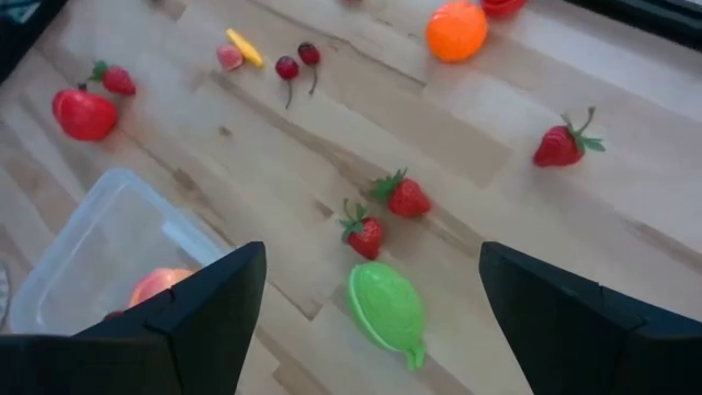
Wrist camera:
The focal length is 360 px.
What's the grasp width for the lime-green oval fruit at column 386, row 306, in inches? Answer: 1.9 inches
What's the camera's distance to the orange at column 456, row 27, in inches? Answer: 11.8 inches
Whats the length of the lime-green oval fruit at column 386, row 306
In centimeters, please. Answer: 7.2 centimeters
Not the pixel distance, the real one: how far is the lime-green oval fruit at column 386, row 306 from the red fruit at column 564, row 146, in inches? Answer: 6.9 inches
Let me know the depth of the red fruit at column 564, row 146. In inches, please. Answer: 10.3 inches
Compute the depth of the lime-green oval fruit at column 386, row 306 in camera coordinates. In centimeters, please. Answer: 25.4 centimeters
